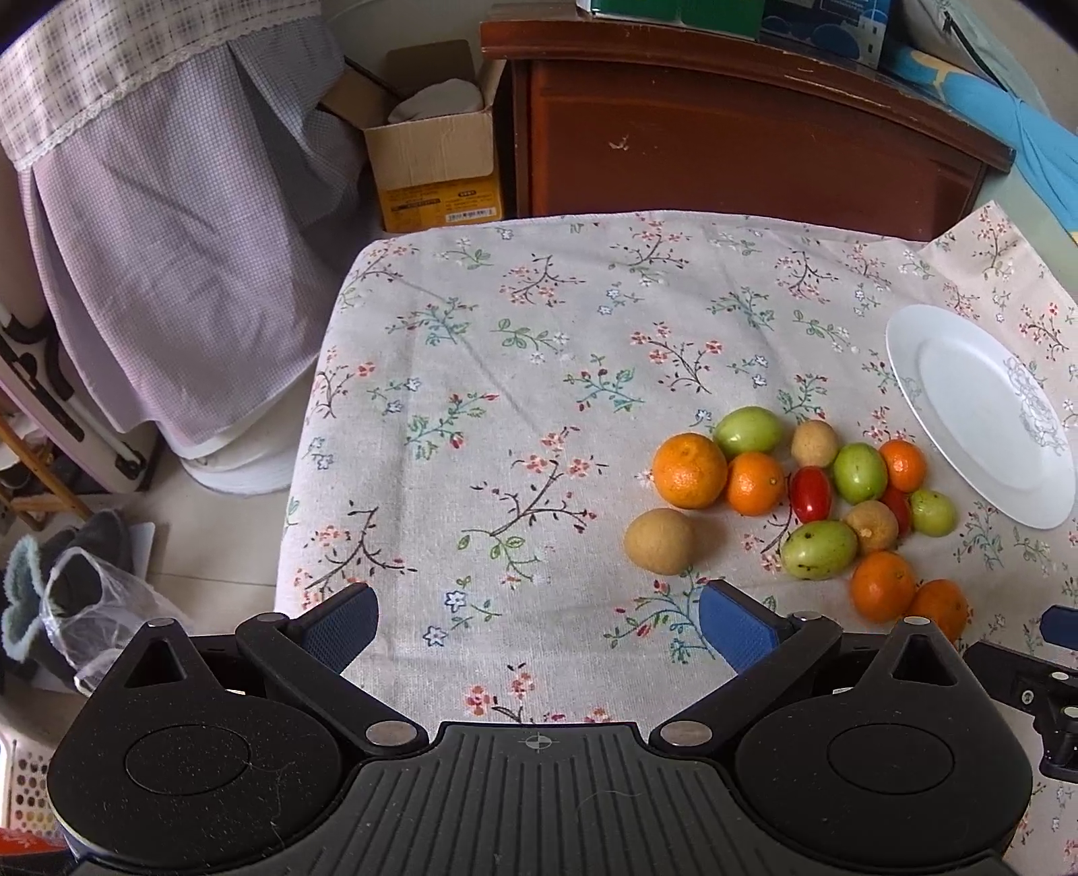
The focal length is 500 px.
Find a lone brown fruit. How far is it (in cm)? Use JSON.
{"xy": [659, 541], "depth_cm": 19.6}
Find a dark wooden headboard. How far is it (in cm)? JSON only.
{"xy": [734, 128], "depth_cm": 29.6}
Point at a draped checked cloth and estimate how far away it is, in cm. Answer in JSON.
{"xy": [168, 223], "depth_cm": 32.2}
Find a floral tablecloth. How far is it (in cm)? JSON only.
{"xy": [511, 377], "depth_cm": 27.5}
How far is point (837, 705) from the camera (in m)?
0.060
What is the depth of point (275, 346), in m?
0.472
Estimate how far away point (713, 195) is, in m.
0.349
